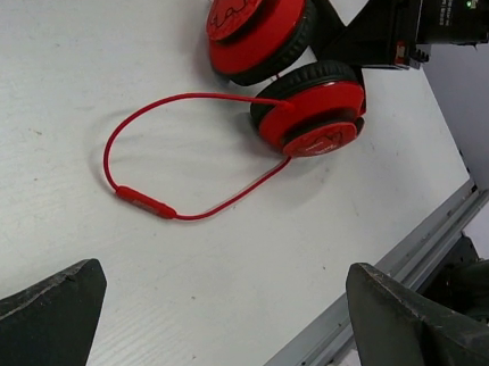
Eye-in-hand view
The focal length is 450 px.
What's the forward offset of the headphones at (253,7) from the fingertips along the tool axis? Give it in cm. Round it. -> 22 centimeters
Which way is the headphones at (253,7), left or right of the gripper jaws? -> right
